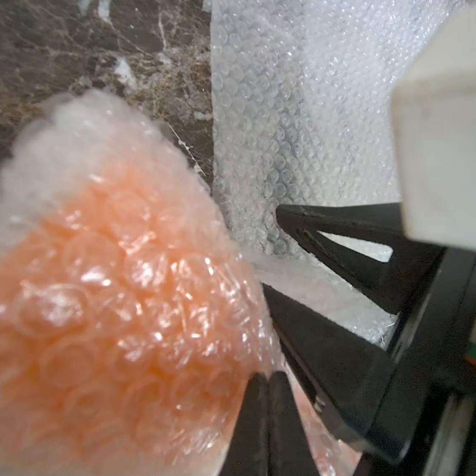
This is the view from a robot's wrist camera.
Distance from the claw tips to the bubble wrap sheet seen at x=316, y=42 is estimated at 23.3 cm.
